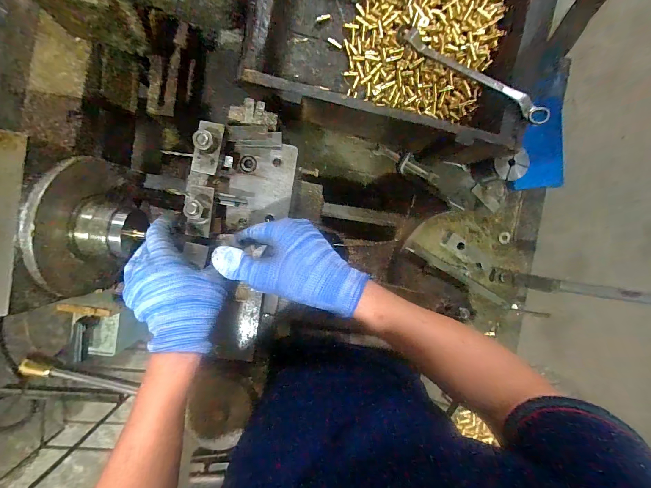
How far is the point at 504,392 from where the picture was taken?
265 mm

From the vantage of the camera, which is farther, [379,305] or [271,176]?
[271,176]

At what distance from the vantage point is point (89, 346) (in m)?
0.58

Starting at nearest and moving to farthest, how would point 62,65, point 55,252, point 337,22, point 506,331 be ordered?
point 55,252
point 62,65
point 337,22
point 506,331

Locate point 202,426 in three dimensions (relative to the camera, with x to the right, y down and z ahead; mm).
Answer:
(-165, 244, 399)

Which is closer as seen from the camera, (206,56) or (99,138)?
(99,138)

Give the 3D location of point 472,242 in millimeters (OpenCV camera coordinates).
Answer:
(215, -2, 436)

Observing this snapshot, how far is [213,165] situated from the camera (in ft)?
1.04

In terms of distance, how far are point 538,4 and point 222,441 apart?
0.73m

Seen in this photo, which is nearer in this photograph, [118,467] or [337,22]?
[118,467]

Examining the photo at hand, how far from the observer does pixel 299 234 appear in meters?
0.27

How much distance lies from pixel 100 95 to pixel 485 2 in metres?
0.61

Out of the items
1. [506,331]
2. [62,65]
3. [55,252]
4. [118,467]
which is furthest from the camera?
[506,331]

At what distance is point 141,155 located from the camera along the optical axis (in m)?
0.55

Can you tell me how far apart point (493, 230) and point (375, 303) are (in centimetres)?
26.5

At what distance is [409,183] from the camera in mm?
567

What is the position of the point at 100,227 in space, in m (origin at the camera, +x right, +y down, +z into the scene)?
(-0.226, -0.017, 0.300)

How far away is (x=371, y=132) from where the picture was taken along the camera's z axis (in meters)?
0.56

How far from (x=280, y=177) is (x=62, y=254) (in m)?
0.23

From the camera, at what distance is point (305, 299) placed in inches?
10.35

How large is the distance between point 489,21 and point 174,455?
701 mm

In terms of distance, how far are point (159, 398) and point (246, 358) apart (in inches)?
5.82

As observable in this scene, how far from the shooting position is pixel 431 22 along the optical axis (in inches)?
19.17
